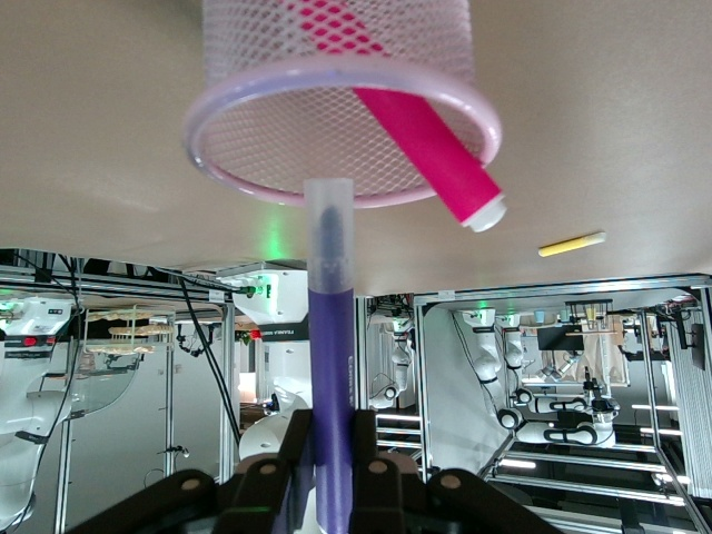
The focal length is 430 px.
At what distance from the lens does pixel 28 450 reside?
1.254 metres

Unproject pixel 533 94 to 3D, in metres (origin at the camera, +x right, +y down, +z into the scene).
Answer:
(0.110, -0.112, 0.271)

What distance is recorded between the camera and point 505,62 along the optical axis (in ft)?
0.785

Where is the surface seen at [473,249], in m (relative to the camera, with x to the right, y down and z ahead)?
(0.204, -0.040, 0.771)

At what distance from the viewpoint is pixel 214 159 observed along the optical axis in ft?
0.432

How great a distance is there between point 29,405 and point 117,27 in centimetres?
144.8

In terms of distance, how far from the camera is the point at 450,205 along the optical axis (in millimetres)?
123

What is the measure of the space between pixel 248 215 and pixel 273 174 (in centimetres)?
37.4

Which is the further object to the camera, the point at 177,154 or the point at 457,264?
the point at 457,264

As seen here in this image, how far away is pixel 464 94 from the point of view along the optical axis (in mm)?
92

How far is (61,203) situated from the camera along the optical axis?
441mm

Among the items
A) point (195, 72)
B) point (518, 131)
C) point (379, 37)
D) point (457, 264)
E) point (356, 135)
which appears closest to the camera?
point (379, 37)

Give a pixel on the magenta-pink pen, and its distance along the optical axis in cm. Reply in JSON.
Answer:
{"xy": [428, 146], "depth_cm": 11.5}

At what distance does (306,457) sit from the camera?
136 mm

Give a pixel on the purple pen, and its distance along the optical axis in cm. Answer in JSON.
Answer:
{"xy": [330, 335], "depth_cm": 13.8}

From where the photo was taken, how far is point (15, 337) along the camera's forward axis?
4.035 ft

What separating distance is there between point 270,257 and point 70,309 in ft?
2.916

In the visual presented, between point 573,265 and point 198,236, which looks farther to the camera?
point 573,265

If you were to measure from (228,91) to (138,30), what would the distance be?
0.524 feet
